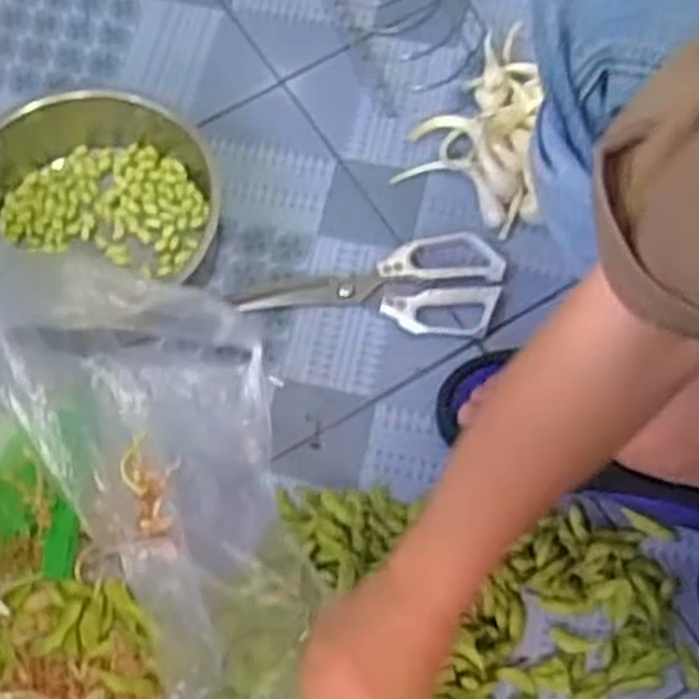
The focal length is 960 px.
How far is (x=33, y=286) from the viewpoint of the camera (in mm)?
629

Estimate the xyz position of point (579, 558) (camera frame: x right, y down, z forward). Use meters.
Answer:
(0.166, 0.152, 0.695)

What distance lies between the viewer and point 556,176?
495 millimetres

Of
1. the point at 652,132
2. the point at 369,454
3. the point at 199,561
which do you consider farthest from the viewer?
the point at 369,454

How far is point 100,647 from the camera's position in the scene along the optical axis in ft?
2.118

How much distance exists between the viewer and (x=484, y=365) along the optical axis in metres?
0.739

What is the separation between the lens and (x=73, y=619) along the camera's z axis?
2.147ft

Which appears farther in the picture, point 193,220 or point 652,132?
point 193,220

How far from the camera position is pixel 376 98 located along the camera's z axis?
2.872 feet

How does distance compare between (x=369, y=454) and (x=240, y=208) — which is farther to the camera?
(x=240, y=208)

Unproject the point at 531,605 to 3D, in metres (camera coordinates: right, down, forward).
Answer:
(0.131, 0.185, 0.688)

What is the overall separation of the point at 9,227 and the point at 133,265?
0.371 ft

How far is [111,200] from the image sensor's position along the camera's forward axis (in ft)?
2.690

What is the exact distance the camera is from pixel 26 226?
0.809 metres

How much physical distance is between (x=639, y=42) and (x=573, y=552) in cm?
39.4

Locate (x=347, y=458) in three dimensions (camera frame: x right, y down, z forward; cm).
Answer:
(-0.2, 8.5, 74.3)

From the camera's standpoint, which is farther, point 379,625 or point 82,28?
point 82,28

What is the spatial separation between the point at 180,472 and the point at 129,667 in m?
0.143

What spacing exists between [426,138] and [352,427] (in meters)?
0.270

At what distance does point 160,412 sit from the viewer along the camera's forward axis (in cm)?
68.5

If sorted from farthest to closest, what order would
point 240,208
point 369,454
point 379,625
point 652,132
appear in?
point 240,208, point 369,454, point 379,625, point 652,132

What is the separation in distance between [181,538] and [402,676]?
0.208 metres

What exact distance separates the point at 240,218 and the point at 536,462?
0.424 m
